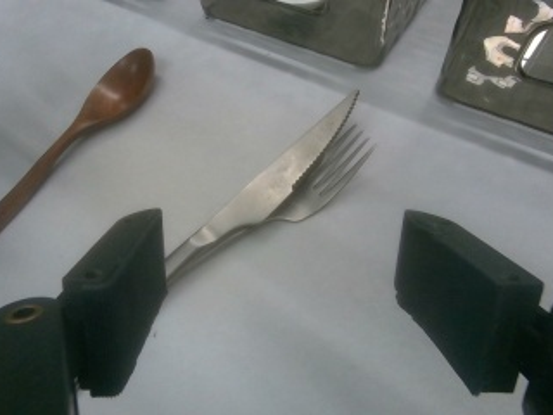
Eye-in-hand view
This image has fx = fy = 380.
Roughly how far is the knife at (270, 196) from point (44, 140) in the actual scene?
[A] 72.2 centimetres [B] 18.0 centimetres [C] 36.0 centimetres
B
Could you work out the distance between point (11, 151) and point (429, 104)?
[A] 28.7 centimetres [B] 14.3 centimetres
A
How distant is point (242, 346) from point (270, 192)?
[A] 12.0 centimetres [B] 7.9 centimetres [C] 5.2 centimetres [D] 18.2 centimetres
B
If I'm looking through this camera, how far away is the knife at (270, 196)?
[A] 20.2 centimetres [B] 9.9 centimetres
A
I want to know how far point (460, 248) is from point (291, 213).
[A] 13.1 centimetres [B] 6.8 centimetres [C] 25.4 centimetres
A
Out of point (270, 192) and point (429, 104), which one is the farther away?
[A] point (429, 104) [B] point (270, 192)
A
